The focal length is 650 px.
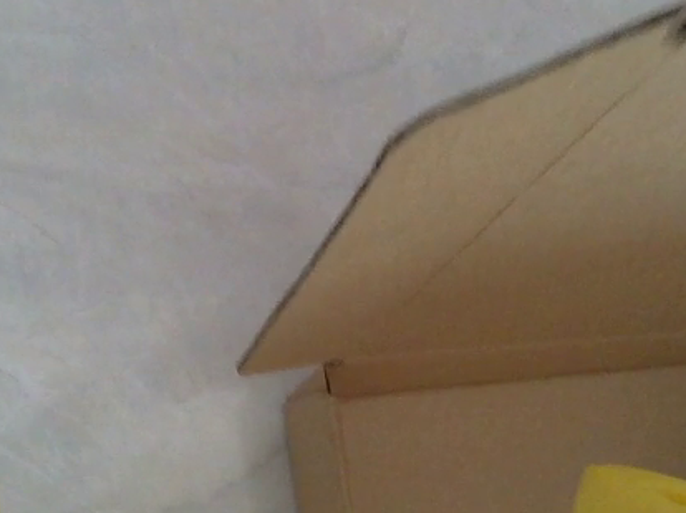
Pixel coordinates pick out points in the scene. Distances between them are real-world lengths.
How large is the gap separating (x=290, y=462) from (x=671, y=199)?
17.1 cm

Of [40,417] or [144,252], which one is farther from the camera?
[144,252]

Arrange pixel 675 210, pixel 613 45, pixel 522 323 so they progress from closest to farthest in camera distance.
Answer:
pixel 613 45 → pixel 675 210 → pixel 522 323

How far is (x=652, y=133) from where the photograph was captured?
12.1cm

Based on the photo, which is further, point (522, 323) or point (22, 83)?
point (22, 83)

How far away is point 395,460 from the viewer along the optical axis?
0.276 meters

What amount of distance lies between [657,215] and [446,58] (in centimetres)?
21.1

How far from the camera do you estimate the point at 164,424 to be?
9.54 inches

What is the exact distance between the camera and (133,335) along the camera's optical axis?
0.246 metres

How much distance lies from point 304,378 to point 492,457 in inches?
3.74

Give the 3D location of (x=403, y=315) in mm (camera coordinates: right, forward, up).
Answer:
(17, 188, -17)

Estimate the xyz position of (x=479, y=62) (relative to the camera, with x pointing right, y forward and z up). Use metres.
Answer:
(0.072, 0.354, 0.104)

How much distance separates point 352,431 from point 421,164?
18.1cm

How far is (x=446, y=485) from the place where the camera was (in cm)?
28.3

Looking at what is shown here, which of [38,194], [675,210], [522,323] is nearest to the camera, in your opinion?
[675,210]

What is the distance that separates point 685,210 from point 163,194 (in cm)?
18.8

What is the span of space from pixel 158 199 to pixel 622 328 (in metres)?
0.188

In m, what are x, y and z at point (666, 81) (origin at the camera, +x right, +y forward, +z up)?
(0.051, 0.108, 0.028)

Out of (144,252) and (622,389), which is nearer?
(144,252)

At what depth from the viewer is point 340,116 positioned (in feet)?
1.017

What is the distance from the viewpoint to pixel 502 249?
15.7 cm

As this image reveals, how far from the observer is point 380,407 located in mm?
279

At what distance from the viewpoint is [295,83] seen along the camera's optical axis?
0.305 metres
